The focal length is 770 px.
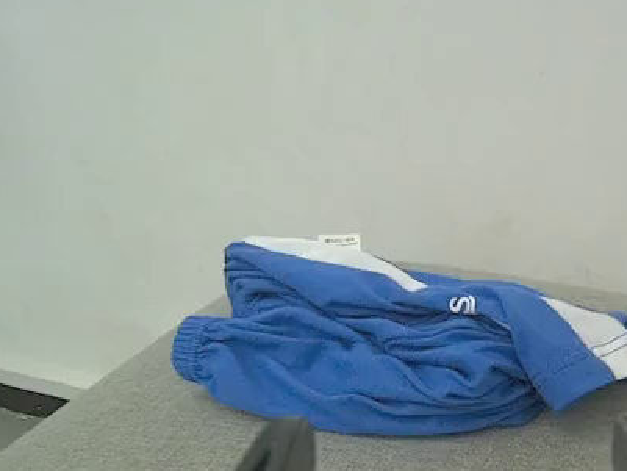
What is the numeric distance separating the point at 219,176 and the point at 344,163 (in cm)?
14.6

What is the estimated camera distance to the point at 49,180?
37.86 inches

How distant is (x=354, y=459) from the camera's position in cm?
34.4

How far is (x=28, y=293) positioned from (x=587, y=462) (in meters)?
0.88

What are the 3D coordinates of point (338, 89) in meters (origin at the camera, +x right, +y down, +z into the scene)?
(0.024, -0.130, 0.732)

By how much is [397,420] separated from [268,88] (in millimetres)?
480

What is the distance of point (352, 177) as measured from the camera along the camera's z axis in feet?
2.49

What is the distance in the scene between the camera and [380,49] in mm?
699

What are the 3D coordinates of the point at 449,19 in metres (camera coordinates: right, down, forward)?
(0.113, -0.179, 0.658)

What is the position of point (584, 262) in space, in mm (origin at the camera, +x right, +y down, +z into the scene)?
(238, 22, 666)

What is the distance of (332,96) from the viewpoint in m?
0.74

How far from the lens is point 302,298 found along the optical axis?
1.427ft

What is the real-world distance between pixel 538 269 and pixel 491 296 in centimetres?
35.7

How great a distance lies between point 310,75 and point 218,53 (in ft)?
0.32

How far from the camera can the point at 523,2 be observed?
24.45 inches

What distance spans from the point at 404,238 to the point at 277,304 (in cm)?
32.5

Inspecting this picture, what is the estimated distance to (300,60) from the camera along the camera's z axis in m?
0.74

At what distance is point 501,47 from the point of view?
0.64 meters

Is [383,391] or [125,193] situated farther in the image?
[125,193]
